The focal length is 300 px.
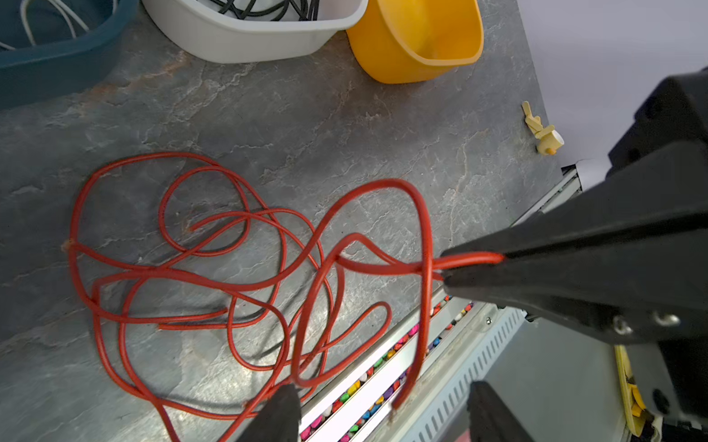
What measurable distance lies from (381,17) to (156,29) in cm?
16.6

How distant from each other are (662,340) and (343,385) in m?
0.233

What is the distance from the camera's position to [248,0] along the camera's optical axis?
260 millimetres

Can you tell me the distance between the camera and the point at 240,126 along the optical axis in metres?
0.247

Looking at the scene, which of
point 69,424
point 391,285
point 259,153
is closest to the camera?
point 69,424

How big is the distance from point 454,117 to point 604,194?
1.147 feet

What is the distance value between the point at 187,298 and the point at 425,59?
266mm

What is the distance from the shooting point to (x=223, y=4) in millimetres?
246

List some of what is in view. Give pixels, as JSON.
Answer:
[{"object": "lifted red strand", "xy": [402, 395]}]

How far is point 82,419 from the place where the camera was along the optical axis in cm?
18.0

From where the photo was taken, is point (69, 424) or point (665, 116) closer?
point (665, 116)

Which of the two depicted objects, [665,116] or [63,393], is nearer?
[665,116]

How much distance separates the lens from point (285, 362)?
241 mm

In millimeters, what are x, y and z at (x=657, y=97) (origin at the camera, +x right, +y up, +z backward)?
(100, 38, -93)

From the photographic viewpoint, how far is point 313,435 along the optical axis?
0.827 feet

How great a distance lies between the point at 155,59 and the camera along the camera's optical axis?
0.223 metres

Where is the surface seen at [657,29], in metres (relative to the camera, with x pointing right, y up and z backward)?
(0.501, 0.295, -0.467)

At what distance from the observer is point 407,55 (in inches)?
10.59
